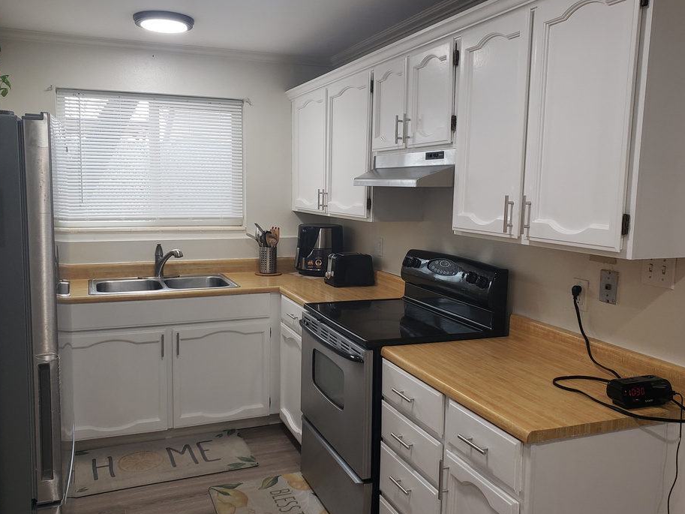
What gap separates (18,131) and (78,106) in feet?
6.70

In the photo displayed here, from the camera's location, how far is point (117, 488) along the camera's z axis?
9.15ft

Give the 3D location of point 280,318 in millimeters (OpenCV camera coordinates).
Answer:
(-356, 355, 3381)

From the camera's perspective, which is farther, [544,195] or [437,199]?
[437,199]

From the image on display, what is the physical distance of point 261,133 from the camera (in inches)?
152

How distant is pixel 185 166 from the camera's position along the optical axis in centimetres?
375

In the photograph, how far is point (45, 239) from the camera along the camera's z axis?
1.66 m

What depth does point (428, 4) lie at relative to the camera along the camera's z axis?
2800 millimetres

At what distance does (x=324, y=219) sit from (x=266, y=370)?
3.96 feet

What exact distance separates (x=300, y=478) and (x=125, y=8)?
2455mm

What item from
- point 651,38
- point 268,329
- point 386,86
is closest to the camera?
point 651,38

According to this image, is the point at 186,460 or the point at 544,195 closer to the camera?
the point at 544,195

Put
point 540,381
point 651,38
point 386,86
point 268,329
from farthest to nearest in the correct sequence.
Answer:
point 268,329 > point 386,86 > point 540,381 > point 651,38

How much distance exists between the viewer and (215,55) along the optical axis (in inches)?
145

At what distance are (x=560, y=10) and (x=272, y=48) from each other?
226 cm

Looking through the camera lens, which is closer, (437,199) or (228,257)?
(437,199)

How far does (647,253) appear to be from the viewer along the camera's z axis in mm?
1593

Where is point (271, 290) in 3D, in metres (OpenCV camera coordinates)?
(-0.41, 0.19, 3.36)

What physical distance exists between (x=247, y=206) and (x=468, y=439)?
8.41 feet

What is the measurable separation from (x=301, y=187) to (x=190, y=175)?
726 millimetres

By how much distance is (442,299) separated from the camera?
2646mm

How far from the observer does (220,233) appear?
384 cm

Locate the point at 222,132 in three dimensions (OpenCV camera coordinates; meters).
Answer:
(-0.79, -0.81, 3.82)
